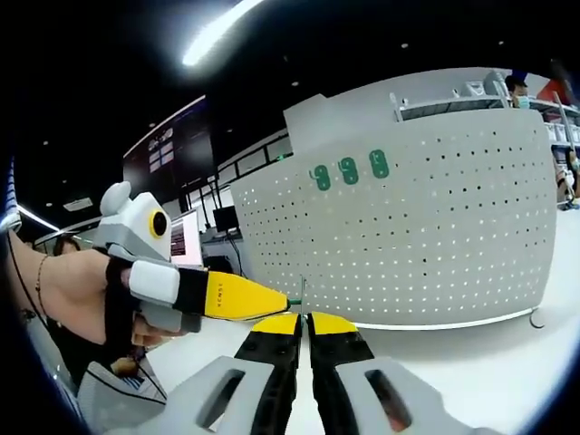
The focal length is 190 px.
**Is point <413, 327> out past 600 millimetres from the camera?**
No

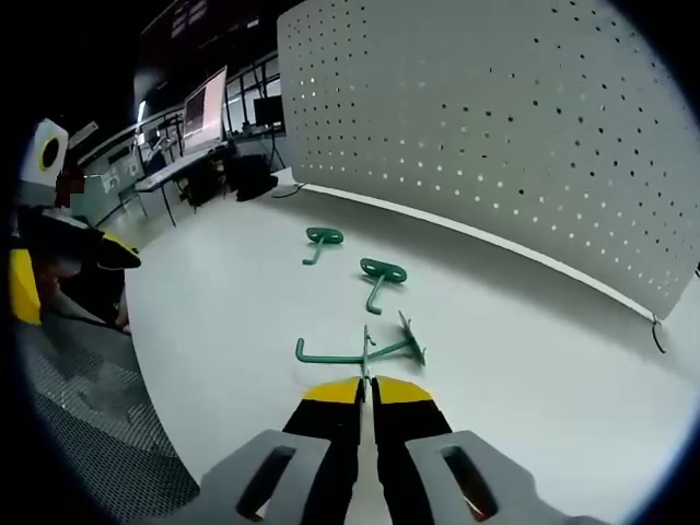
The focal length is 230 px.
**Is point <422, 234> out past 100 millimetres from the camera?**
Yes

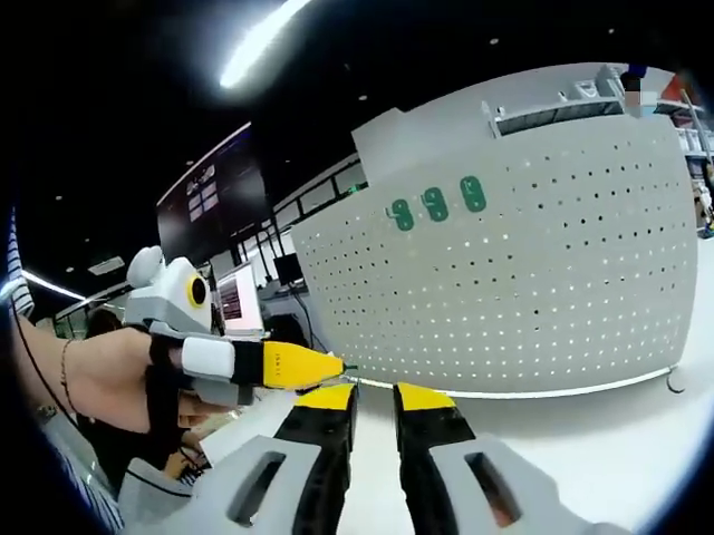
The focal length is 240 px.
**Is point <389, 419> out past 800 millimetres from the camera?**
No

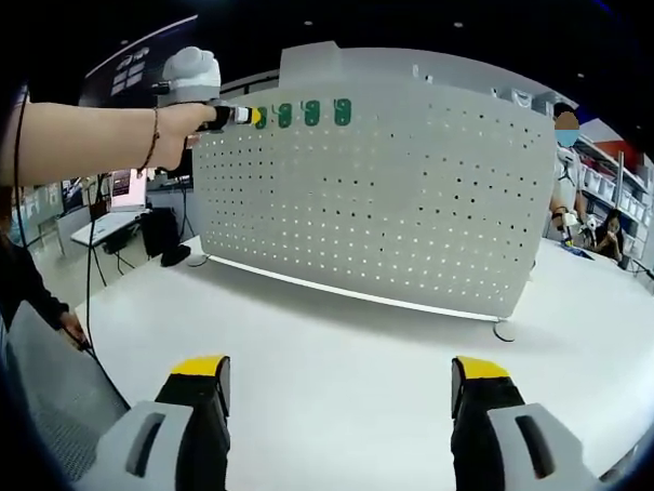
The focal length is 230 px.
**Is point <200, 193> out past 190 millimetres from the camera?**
Yes

